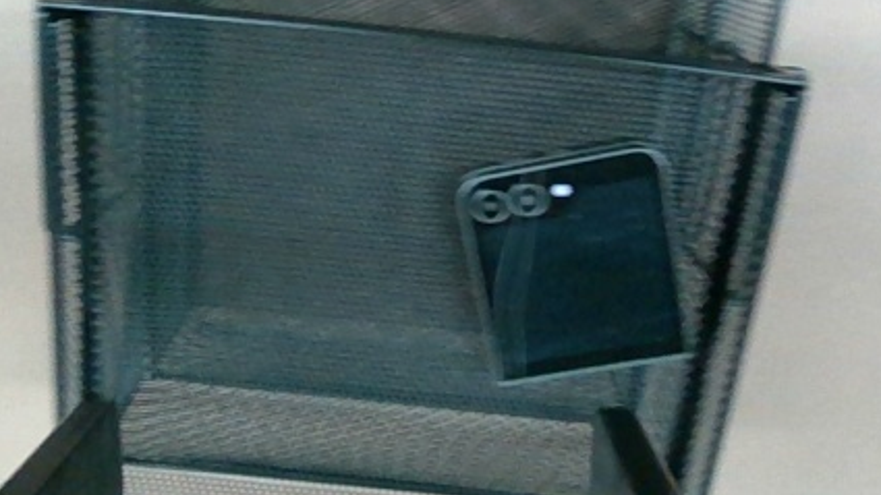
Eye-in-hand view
**Is the phone seen at <566, 235> less than 20 centimeters away from the gripper tips or not? Return a boolean.**
True

